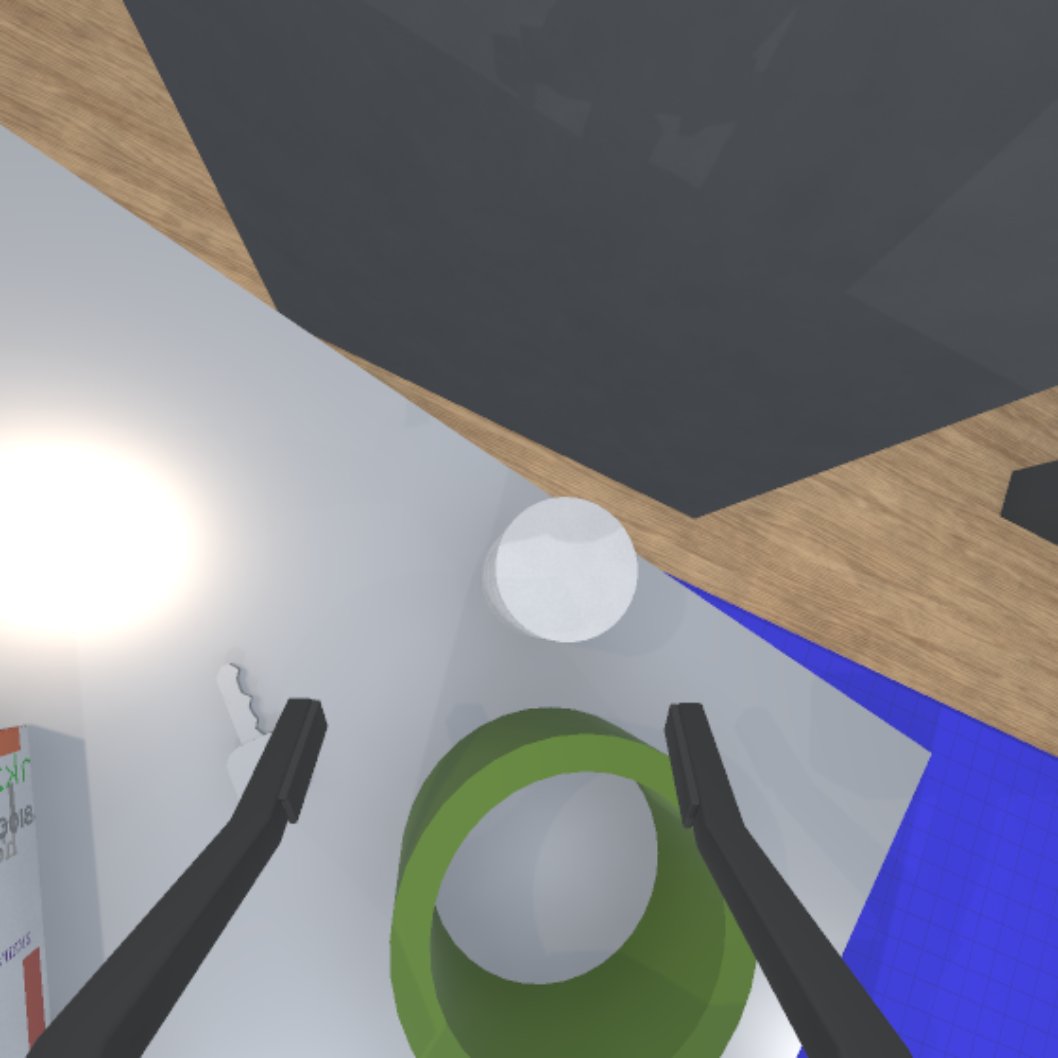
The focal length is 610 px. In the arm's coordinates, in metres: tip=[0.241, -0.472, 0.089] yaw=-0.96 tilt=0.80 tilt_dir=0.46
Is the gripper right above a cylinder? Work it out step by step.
Cylinder: at (562, 571)
Going straight down, the gripper lands at: (475, 683)
Error right in the picture ~ 0.020 m
Error up in the picture ~ 0.035 m
Picture right, in the arm's axes = (cos(yaw), sin(yaw)) = (cos(-0.96), sin(-0.96)) = (0.574, -0.819)
Picture up, in the arm's axes = (-sin(yaw), cos(yaw)) = (0.819, 0.574)
Move = error right * picture right + error up * picture up = 0.020 * (0.574, -0.819) + 0.035 * (0.819, 0.574) = (0.040, 0.004) m
Target = tip + move = (0.241, -0.472) + (0.040, 0.004) = (0.281, -0.468) m
Distance to move = sqrt(0.040**2 + 0.004**2) = 0.040 m
Lined up (within 0.02 m)? 0.040 >= 0.02, so no
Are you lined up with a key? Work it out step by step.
Key: at (242, 726)
Going straight down, the gripper lands at: (475, 683)
Error right in the picture ~ -0.072 m
Error up in the picture ~ -0.012 m
Picture right, in the arm's axes = (cos(yaw), sin(yaw)) = (cos(-0.96), sin(-0.96)) = (0.574, -0.819)
Picture up, in the arm's axes = (-sin(yaw), cos(yaw)) = (0.819, 0.574)
Move = error right * picture right + error up * picture up = -0.072 * (0.574, -0.819) + (-0.012) * (0.819, 0.574) = (-0.051, 0.052) m
Target = tip + move = (0.241, -0.472) + (-0.051, 0.052) = (0.190, -0.420) m
Distance to move = sqrt((-0.051)**2 + 0.052**2) = 0.073 m
Lined up (within 0.02 m)? 0.073 >= 0.02, so no
